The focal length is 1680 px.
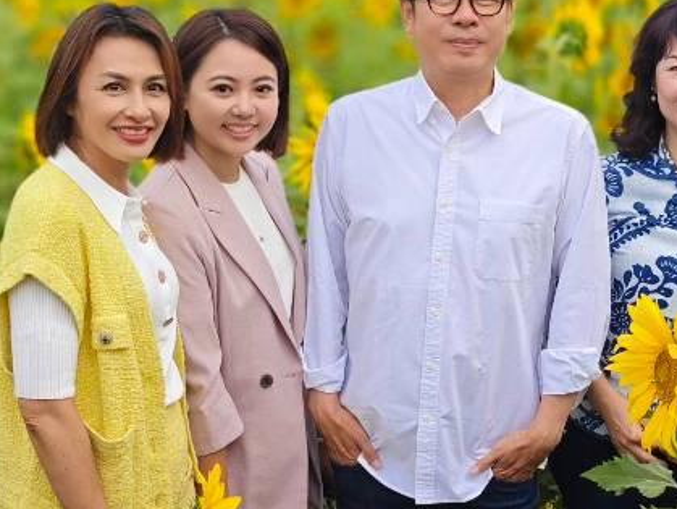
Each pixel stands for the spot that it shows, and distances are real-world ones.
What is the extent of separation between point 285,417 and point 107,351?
35cm

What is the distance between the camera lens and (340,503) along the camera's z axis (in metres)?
2.05

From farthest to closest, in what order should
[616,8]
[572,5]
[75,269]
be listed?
[616,8] > [572,5] > [75,269]

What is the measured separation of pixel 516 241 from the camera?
6.25 ft

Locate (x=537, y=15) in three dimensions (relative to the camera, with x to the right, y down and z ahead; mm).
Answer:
(514, -618, 4315)

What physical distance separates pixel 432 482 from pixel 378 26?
9.28ft

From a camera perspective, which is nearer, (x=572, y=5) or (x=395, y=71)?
(x=572, y=5)

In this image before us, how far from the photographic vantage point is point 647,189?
2.03m

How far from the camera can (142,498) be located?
5.91 ft

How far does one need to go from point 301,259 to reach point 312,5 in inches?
123

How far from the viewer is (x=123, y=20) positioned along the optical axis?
1793mm

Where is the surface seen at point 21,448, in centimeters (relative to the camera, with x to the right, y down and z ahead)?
(-33, 20, 179)

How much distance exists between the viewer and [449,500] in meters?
1.94

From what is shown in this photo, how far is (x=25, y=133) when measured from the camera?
3.10m

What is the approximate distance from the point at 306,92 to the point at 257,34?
1.61 m

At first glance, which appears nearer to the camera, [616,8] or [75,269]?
[75,269]

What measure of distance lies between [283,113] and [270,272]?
21cm

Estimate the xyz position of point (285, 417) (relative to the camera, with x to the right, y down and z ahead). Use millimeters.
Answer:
(-64, 195, 2032)

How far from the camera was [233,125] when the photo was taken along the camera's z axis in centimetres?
196

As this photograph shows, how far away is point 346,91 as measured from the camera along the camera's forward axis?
14.3 feet

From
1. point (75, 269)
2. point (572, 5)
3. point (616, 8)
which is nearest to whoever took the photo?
point (75, 269)

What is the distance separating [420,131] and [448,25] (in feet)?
0.45
